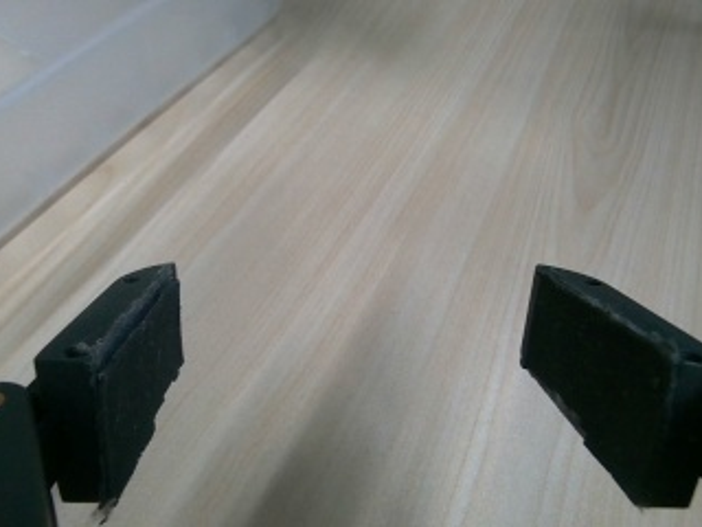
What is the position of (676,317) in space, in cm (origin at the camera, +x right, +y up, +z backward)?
(12.4, -2.1, -19.3)

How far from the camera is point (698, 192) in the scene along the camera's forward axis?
0.780 feet

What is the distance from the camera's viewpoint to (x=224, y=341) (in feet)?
0.473

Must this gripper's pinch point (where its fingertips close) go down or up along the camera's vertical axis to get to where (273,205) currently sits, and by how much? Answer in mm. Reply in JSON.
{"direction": "up", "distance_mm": 28}

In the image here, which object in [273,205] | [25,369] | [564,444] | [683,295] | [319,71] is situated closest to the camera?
[25,369]

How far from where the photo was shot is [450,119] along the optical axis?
0.739 feet

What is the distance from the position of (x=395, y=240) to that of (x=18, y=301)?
0.417ft

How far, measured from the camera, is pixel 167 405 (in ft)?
0.427

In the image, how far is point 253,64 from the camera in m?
0.215

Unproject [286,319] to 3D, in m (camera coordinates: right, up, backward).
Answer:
(-0.021, -0.018, -0.153)

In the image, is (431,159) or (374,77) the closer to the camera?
(431,159)

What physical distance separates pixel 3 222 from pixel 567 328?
15.5cm

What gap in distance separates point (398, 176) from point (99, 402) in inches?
6.20

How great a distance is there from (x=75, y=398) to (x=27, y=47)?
197 mm

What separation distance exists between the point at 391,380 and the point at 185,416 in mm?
63

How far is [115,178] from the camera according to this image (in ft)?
0.543

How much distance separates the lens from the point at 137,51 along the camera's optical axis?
5.72 inches

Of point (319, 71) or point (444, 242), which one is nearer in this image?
point (444, 242)

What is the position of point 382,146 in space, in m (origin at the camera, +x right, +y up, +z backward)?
(0.013, 0.050, -0.206)

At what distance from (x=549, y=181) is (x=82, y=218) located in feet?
0.627

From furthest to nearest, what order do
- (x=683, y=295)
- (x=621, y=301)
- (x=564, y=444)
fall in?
1. (x=683, y=295)
2. (x=564, y=444)
3. (x=621, y=301)

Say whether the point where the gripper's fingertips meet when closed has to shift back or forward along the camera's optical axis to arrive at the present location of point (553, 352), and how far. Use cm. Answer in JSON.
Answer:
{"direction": "back", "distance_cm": 2.2}

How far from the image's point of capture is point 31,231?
5.78 inches

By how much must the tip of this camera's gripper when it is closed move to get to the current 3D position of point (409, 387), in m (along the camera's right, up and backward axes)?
(0.017, -0.032, -0.038)

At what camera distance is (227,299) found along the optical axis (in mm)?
151

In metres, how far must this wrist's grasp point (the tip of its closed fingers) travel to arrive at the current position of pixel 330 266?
0.055

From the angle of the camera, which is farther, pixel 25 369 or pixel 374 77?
pixel 374 77
